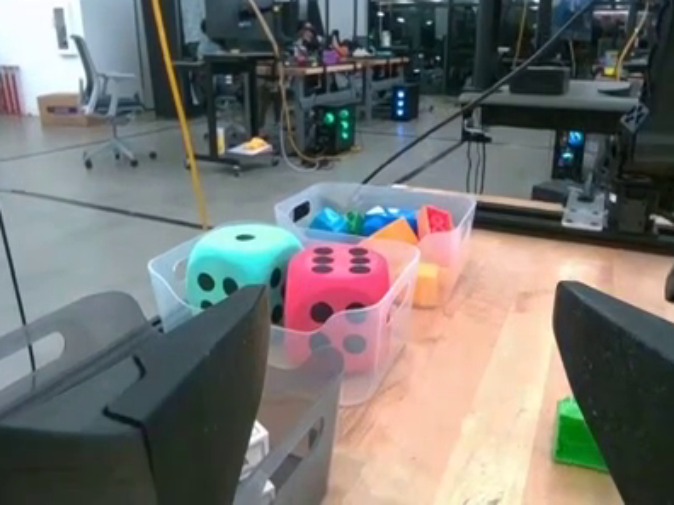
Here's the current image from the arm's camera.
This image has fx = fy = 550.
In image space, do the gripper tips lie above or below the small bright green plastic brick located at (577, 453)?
above
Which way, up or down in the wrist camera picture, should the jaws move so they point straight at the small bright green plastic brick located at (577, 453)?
down
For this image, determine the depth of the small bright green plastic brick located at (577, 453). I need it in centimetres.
34.8 cm
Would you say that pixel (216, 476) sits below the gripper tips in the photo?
yes
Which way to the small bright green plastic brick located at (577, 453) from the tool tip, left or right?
right
